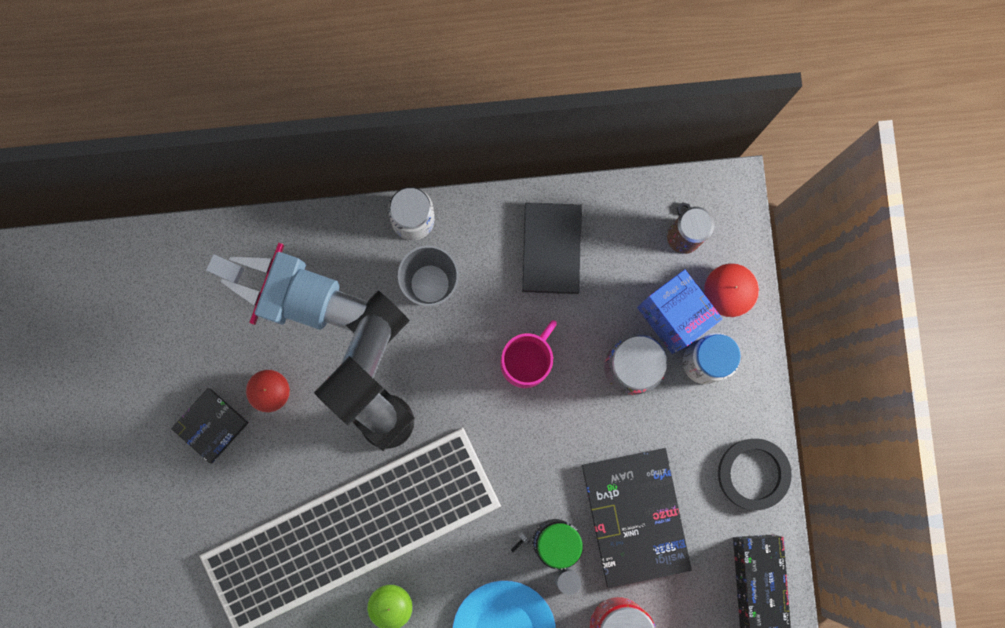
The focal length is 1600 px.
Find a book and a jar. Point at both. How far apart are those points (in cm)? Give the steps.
Book: at (636, 517), depth ≈ 237.8 cm
Jar: at (636, 364), depth ≈ 231.2 cm
Difference in the image plane ≈ 23.0 cm
Depth difference = 237.8 - 231.2 = 6.6 cm
Distance = √(difference in the image plane² + depth difference²) = √(23.0² + 6.6²) = 23.9 cm
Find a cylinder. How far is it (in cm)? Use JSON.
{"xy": [568, 581], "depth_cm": 232.1}
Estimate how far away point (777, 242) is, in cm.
313.0
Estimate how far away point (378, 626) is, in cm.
234.2
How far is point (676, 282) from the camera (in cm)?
226.8
